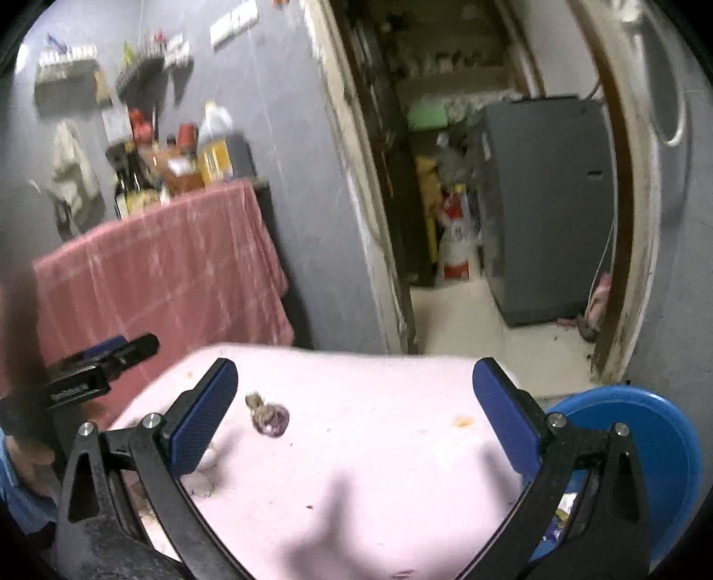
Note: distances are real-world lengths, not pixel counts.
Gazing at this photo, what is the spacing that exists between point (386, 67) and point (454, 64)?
1.939 feet

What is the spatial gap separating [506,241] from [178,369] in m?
0.979

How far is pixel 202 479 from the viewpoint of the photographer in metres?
0.167

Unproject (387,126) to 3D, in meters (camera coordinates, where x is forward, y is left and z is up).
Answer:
(1.205, -0.182, 0.779)

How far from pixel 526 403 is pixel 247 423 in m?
0.258

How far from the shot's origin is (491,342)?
3.119 ft

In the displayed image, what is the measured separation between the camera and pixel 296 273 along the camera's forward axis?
72.6cm

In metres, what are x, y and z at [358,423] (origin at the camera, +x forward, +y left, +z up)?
(0.214, -0.007, -0.120)

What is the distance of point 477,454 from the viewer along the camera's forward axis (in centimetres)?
15.1

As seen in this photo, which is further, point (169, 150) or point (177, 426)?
point (169, 150)

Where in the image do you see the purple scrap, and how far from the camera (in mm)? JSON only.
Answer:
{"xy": [270, 420], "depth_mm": 229}

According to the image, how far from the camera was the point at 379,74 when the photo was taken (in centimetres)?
108.6

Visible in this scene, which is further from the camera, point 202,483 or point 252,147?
point 252,147

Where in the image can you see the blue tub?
(645, 446)

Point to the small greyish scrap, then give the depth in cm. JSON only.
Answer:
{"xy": [252, 399], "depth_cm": 26.3}

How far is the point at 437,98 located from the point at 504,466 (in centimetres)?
188.1

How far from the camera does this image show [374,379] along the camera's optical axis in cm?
26.5

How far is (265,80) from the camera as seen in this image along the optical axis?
51.6 cm

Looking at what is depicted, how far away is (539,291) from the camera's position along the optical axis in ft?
2.840

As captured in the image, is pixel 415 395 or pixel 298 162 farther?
pixel 298 162
